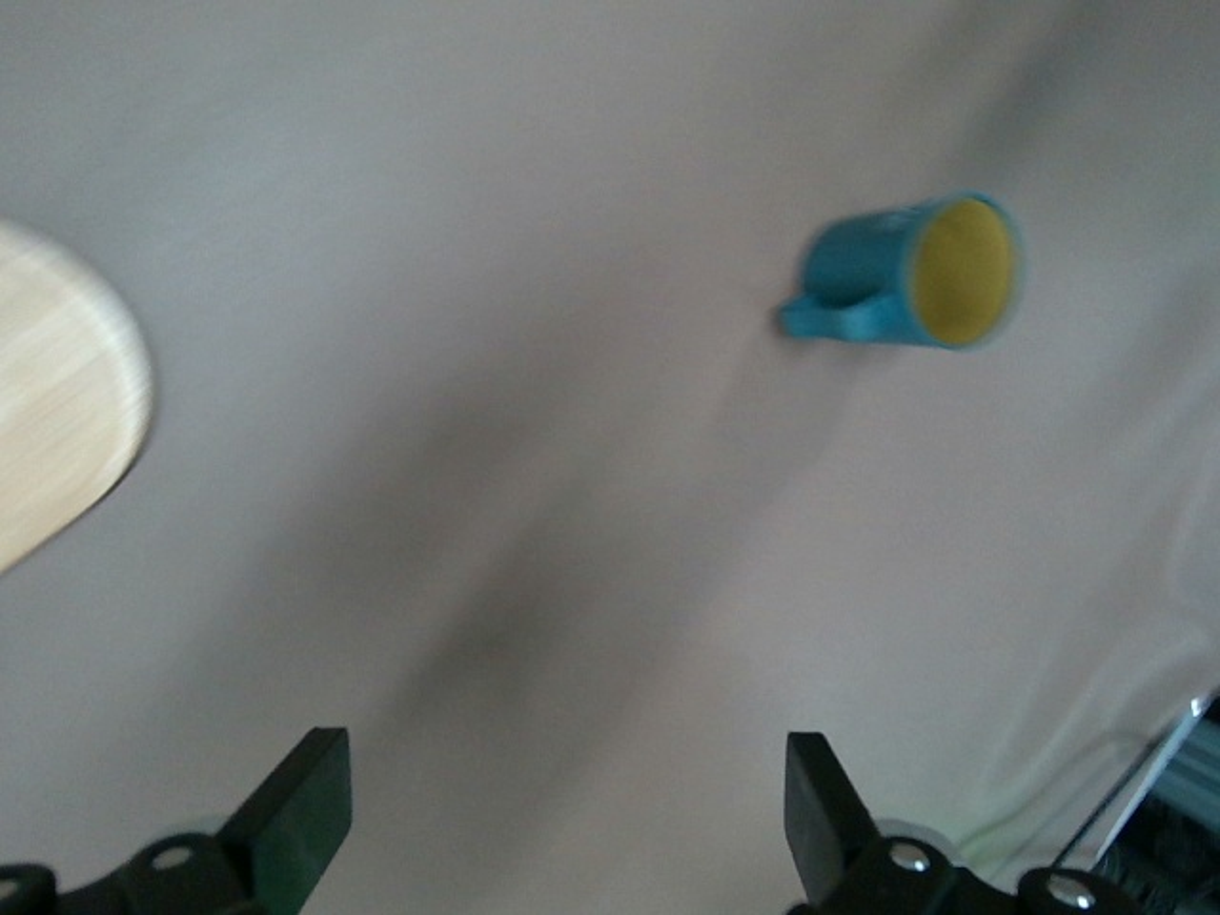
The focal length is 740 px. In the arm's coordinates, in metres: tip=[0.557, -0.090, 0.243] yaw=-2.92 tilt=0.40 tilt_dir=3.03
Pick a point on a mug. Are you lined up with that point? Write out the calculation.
Mug: at (950, 290)
Where the gripper would land: (420, 494)
Error right in the image ≈ 0.294 m
Error up in the image ≈ 0.100 m
Image right, in the arm's axes = (cos(yaw), sin(yaw)) = (cos(-2.92), sin(-2.92)) = (-0.976, -0.220)
Image up, in the arm's axes = (-sin(yaw), cos(yaw)) = (0.220, -0.976)
Move = error right × image right + error up × image up = 0.294 × (-0.976, -0.220) + 0.100 × (0.220, -0.976) = (-0.265, -0.162) m
Target = tip + move = (0.557, -0.090) + (-0.265, -0.162) = (0.292, -0.252) m
Distance to move = √((-0.265)² + (-0.162)²) = 0.311 m
Lined up (within 0.02 m)? 0.311 ≥ 0.02, so no
